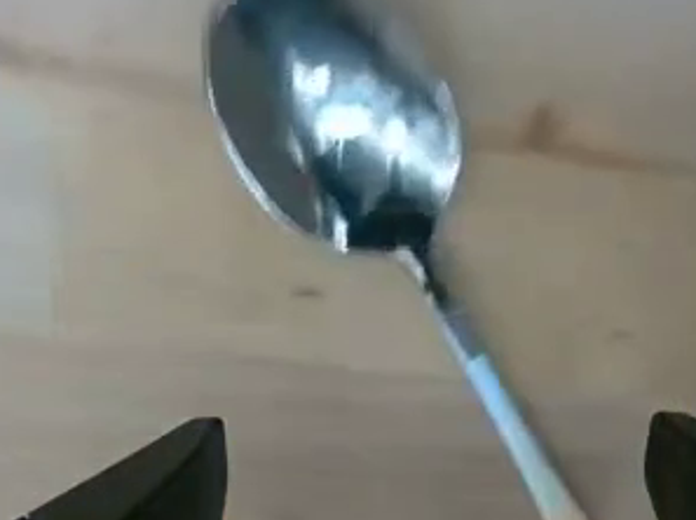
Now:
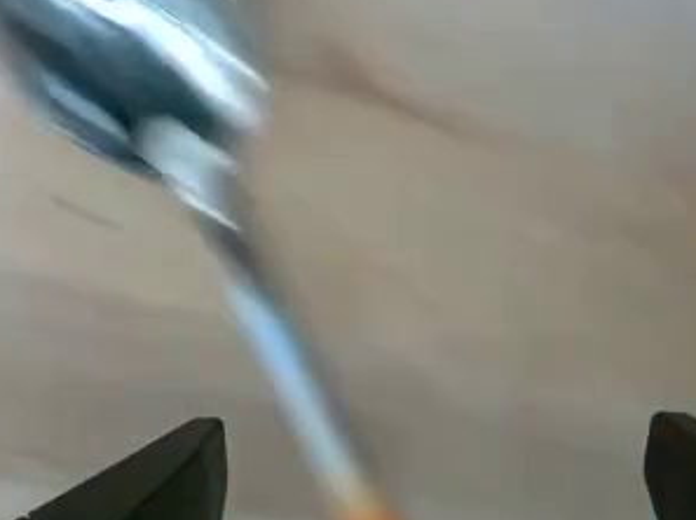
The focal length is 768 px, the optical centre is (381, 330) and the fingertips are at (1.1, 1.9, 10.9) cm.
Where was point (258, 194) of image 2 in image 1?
[465, 260]
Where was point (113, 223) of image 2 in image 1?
[349, 306]
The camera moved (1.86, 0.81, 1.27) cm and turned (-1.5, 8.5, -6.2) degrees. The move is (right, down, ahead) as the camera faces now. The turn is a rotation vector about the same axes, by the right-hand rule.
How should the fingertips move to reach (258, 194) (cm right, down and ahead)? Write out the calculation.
Match in image 1: (465, 260)
Lens distortion: small
Without the rotation = (465, 260) rotated by (1.5, -8.5, 6.2) degrees = (359, 243)
Shift in x = 359 - 258 = 101 px
Pixels from centre = 359 - 381 = -22 px
Depth = (focal length * move right - pixels from centre * move ahead) / shift = (768 * 1.86 - (-22) * 1.27) / 101 = (1428.48 - (-27.94)) / 101 = 1456.42 / 101 = 14.4 cm
Right of the camera = (x - centre x) * depth / focal length = (258 - 381) * 14.4 / 768 = -2.3 cm
Down from the camera = (y - centre y) * depth / focal length = (194 - 330) * 14.4 / 768 = -2.6 cm
Offset = (right, down, depth) - fingertips = (-2.3, -2.6, 14.4) - (1.1, 1.9, 10.9) = (-3.4, -4.5, 3.5) cm
Between the fingers? no
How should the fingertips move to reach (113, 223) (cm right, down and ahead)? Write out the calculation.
Match in image 1: (349, 306)
Lens distortion: small
Without the rotation = (349, 306) rotated by (1.5, -8.5, 6.2) degrees = (237, 276)
Shift in x = 237 - 113 = 124 px
Pixels from centre = 237 - 381 = -144 px
Depth = (focal length * move right - pixels from centre * move ahead) / shift = (768 * 1.86 - (-144) * 1.27) / 124 = (1428.48 - (-182.88)) / 124 = 1611.36 / 124 = 13.0 cm
Right of the camera = (x - centre x) * depth / focal length = (113 - 381) * 13.0 / 768 = -4.5 cm
Down from the camera = (y - centre y) * depth / focal length = (223 - 330) * 13.0 / 768 = -1.8 cm
Offset = (right, down, depth) - fingertips = (-4.5, -1.8, 13.0) - (1.1, 1.9, 10.9) = (-5.6, -3.7, 2.1) cm
Between the fingers? no
